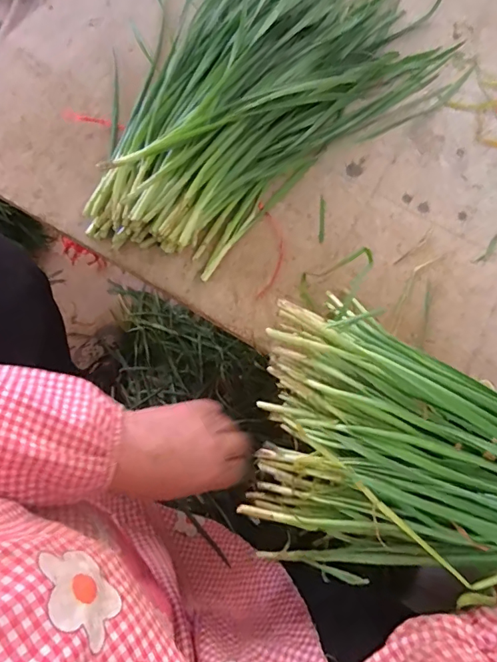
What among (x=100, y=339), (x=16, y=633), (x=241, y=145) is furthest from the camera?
(x=100, y=339)

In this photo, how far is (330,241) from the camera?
1.529 ft

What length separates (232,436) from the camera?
39.1 cm

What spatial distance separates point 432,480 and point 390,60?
1.576 feet

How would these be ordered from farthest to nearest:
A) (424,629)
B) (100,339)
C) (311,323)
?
(100,339)
(311,323)
(424,629)

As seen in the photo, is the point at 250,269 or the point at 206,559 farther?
the point at 206,559

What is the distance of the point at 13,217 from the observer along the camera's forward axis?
771 mm

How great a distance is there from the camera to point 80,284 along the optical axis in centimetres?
85.1

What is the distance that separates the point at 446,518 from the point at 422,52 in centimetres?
52.5

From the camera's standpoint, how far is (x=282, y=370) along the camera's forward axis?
0.362m

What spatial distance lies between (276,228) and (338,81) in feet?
0.616

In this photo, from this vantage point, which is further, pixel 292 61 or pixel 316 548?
pixel 292 61

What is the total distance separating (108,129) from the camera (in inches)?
19.27

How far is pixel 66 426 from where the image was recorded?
319mm

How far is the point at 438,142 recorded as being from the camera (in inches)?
20.16

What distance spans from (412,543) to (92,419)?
0.227 metres

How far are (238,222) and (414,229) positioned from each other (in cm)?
18.0

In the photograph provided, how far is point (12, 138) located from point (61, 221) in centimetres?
11.6

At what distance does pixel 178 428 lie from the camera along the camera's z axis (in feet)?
1.206

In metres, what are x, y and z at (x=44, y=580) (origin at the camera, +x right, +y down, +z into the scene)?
(-0.087, 0.106, 0.204)

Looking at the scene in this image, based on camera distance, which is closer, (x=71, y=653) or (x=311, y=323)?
(x=71, y=653)

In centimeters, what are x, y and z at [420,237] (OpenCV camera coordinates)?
(17.3, -9.5, 47.1)

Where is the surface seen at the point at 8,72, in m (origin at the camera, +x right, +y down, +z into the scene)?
(-0.271, -0.292, 0.518)
